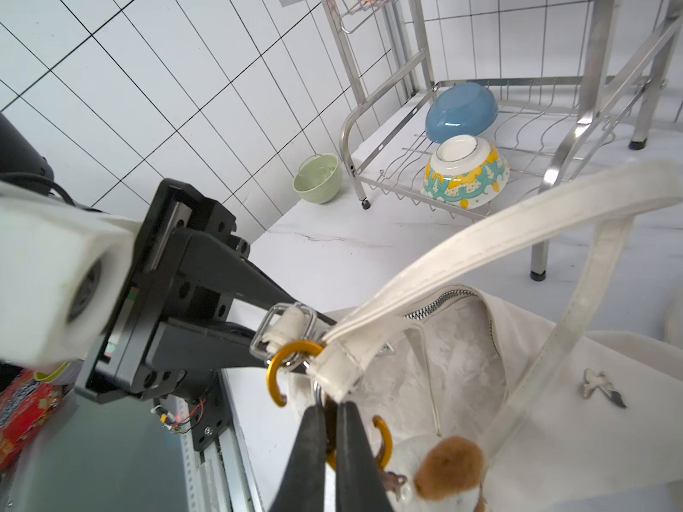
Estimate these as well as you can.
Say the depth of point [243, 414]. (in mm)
439 mm
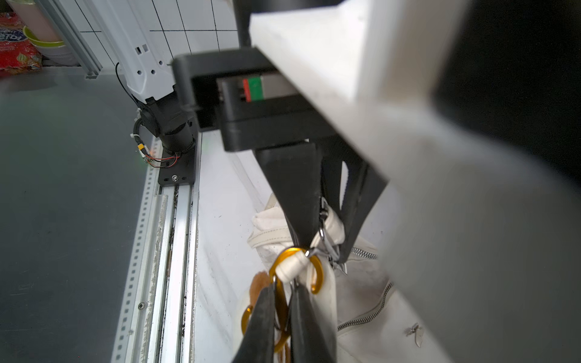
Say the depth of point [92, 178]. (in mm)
416 mm
